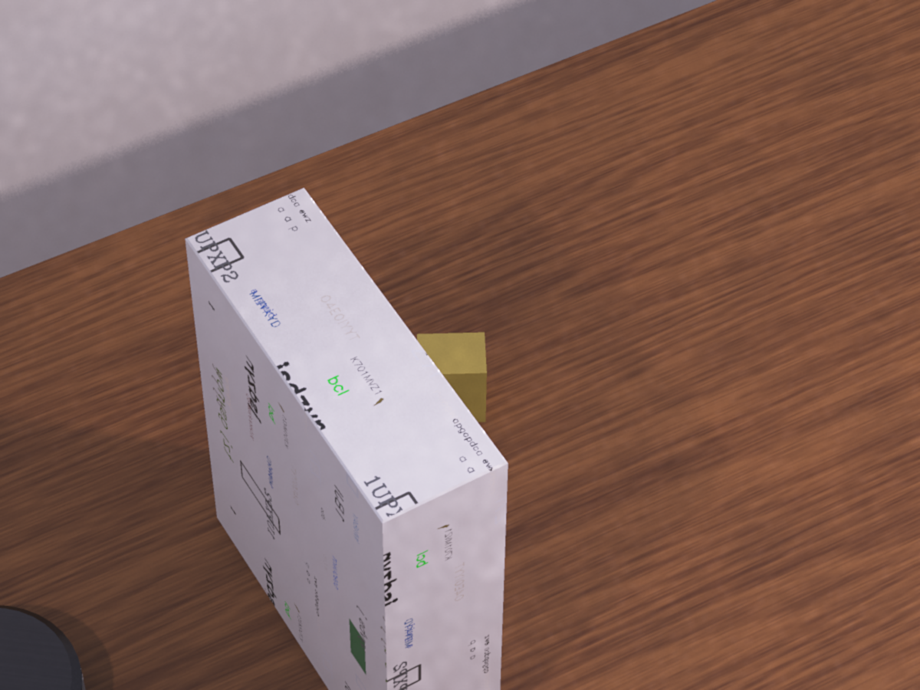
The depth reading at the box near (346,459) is 102.2 centimeters.
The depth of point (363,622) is 108.8 centimeters.
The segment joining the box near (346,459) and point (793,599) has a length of 29.1 centimeters.
